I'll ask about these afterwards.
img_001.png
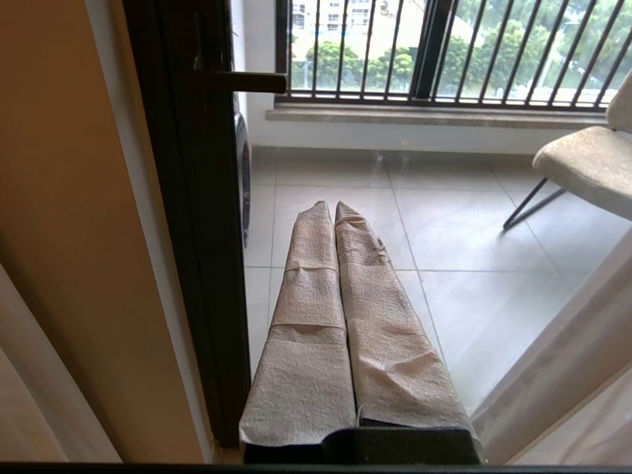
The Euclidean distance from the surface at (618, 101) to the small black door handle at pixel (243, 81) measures 1.93 m.
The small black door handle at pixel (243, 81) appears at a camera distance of 0.44 m.
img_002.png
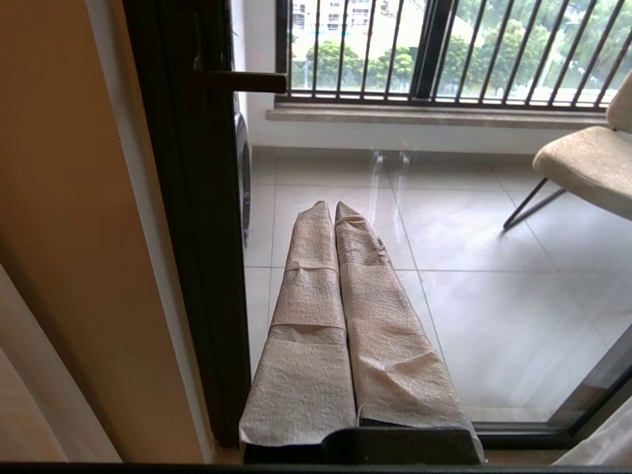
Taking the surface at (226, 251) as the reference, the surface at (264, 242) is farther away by 1.02 m.
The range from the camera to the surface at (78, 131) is 0.44 m.
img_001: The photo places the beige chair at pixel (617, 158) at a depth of 1.66 m.
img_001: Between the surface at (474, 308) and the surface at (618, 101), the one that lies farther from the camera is the surface at (618, 101).
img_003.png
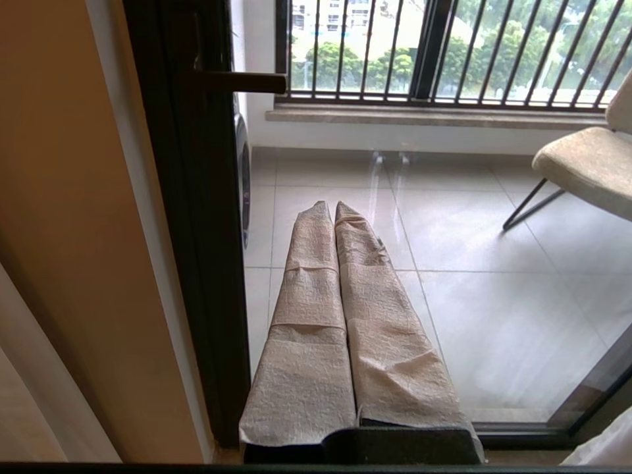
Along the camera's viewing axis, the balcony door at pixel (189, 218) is 0.63 m out.
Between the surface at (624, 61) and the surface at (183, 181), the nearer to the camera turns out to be the surface at (183, 181).
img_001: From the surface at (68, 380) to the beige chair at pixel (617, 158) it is 1.91 m.
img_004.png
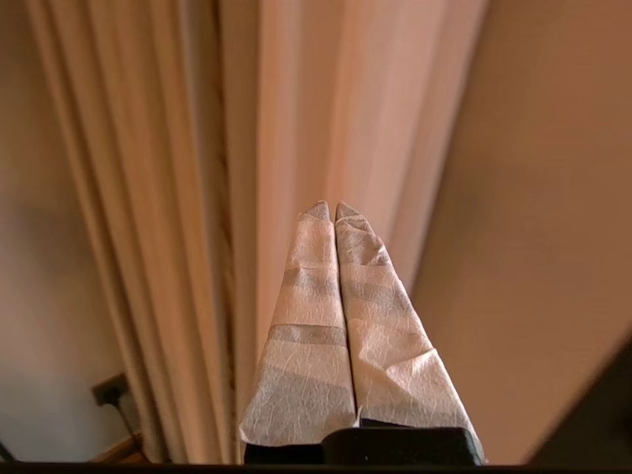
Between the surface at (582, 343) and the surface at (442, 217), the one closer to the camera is the surface at (582, 343).
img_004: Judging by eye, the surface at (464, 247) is 0.44 m from the camera.
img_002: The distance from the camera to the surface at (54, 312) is 0.61 m.
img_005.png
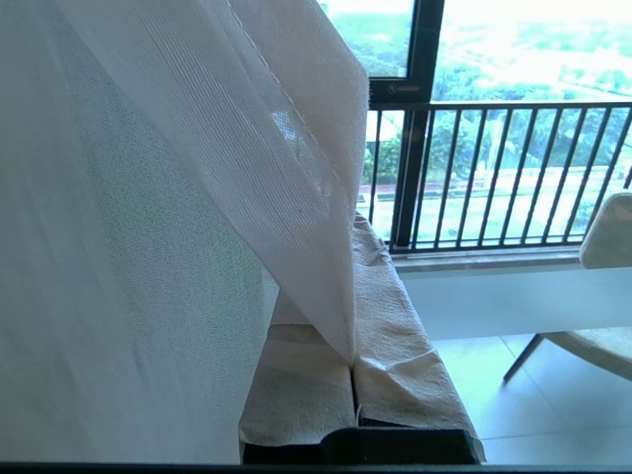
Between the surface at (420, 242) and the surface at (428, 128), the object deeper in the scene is the surface at (420, 242).
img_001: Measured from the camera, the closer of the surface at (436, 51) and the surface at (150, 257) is the surface at (150, 257).
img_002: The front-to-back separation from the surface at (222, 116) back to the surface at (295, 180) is 1.45 m.
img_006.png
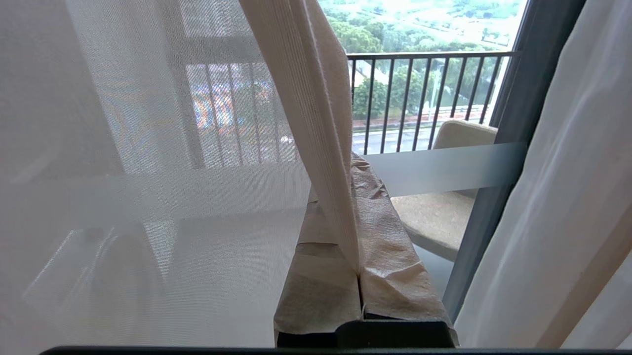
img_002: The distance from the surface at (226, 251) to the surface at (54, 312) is 0.27 m.
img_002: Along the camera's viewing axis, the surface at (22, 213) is 0.50 m out.
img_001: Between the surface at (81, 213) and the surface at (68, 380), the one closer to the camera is the surface at (81, 213).
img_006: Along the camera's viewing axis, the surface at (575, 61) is 0.44 m out.
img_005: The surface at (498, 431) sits 1.64 m from the camera.
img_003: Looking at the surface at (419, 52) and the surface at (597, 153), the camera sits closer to the surface at (597, 153).
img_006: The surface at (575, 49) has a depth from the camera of 0.44 m.
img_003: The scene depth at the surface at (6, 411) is 0.56 m.
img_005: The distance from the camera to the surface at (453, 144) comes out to 1.94 m.
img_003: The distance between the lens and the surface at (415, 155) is 2.19 m.
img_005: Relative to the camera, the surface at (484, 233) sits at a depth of 2.18 m.
